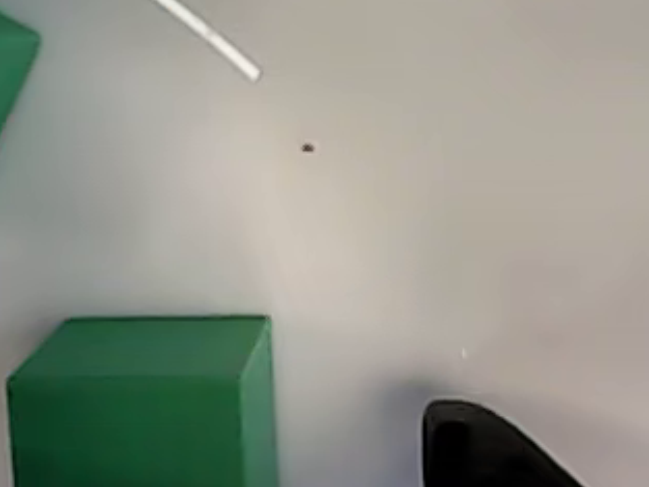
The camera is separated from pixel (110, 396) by 93 millimetres.
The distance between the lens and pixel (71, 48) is 107 millimetres.
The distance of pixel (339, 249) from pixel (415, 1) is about 25 millimetres.
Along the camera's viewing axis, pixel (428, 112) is 106 millimetres out.
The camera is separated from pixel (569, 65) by 105 millimetres.
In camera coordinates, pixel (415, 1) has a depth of 104 millimetres.
